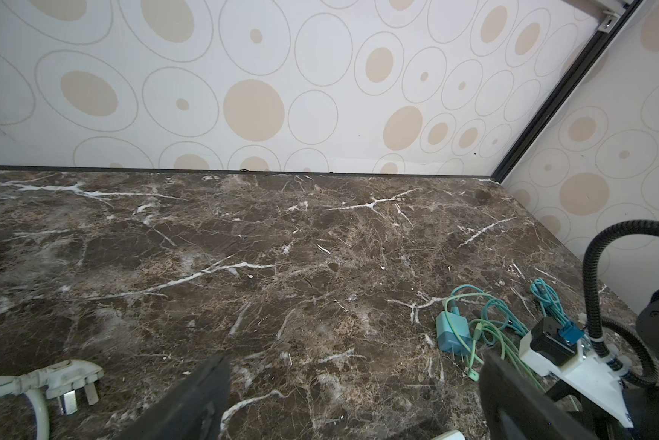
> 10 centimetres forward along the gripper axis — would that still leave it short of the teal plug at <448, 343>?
yes
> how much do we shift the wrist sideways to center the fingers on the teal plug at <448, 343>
right: 12.8 centimetres
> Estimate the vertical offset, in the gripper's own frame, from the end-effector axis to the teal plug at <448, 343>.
down: 19.8 centimetres
